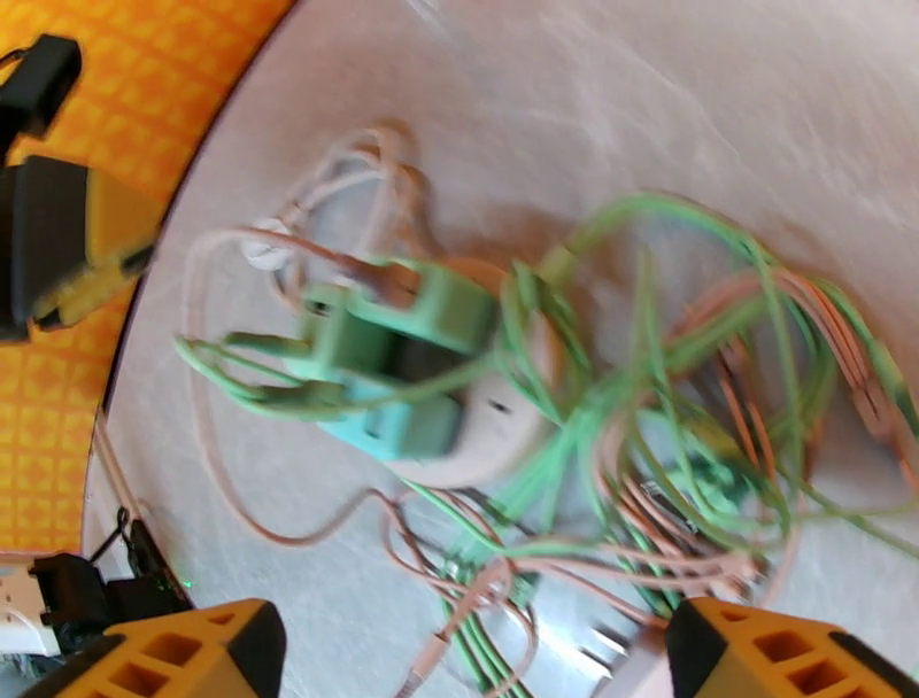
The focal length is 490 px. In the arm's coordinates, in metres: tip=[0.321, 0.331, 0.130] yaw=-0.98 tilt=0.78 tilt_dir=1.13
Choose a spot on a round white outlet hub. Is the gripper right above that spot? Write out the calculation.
Round white outlet hub: pixel (506, 425)
Going straight down, the gripper lands at: (603, 532)
Offset right in the image ~ -0.033 m
Offset up in the image ~ 0.046 m
Image right, in the arm's axes = (cos(yaw), sin(yaw)) = (cos(-0.98), sin(-0.98)) = (0.557, -0.830)
Image up, in the arm's axes = (-sin(yaw), cos(yaw)) = (0.830, 0.557)
Move = offset right * image right + offset up * image up = -0.033 * (0.557, -0.830) + 0.046 * (0.830, 0.557) = (0.020, 0.053) m
New position = tip + move = (0.321, 0.331) + (0.020, 0.053) = (0.341, 0.384) m
Length of the move = sqrt(0.020**2 + 0.053**2) = 0.057 m
Lined up (within 0.02 m)? 0.057 >= 0.02, so no
